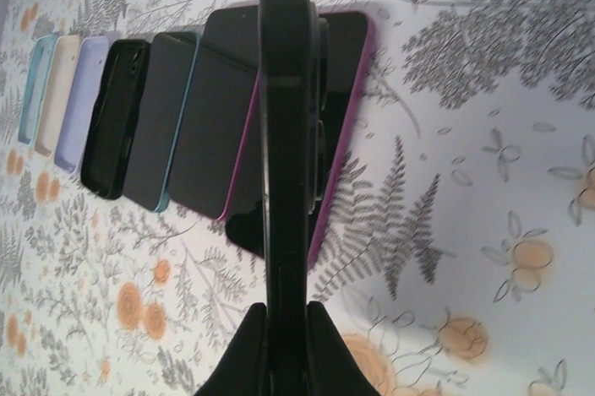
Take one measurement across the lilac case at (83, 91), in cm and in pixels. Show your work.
True span ≈ 15.4 cm
Opposite edges: (65, 169), (97, 36)
Span in pixels = √((97 - 65)² + (169 - 36)²) = 137 px
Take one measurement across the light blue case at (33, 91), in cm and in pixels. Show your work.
True span ≈ 15.7 cm
Opposite edges: (22, 143), (47, 35)
Span in pixels = √((47 - 22)² + (143 - 35)²) = 111 px
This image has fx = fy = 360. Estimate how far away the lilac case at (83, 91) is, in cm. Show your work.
Distance from the camera = focal length × true span / span in pixels = 360 × 15.4 / 137 = 40.5 cm
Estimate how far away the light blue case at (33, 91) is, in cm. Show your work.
Distance from the camera = focal length × true span / span in pixels = 360 × 15.7 / 111 = 50.9 cm
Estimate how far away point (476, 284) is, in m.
0.15
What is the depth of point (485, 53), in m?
0.16
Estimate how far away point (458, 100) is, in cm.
16.5
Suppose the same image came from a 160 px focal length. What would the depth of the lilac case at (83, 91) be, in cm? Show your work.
Distance from the camera = focal length × true span / span in pixels = 160 × 15.4 / 137 = 18.0 cm
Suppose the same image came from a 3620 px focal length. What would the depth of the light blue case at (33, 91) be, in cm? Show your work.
Distance from the camera = focal length × true span / span in pixels = 3620 × 15.7 / 111 = 512.0 cm
